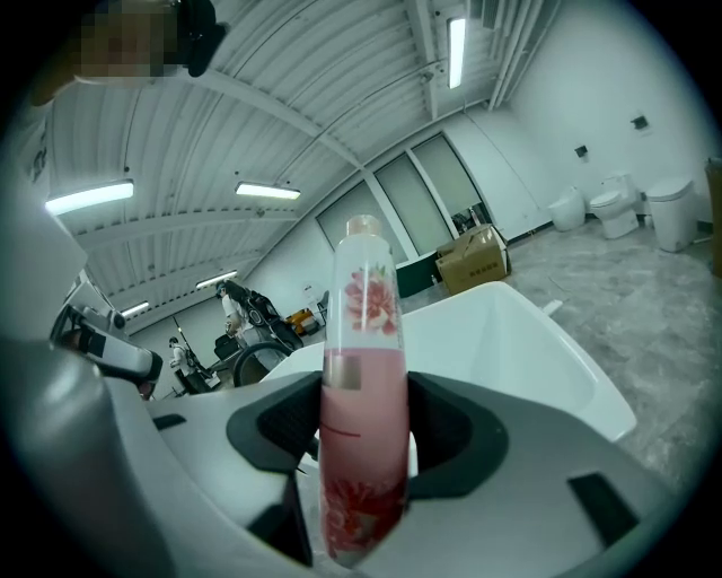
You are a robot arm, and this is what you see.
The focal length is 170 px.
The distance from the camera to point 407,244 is 3.49 m.
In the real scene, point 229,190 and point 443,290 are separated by 3.66 m, point to point.
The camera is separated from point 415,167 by 3.01 m.
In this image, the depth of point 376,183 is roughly 3.30 m.
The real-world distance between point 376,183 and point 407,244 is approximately 1.49 m.
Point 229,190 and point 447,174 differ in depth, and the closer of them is point 229,190.
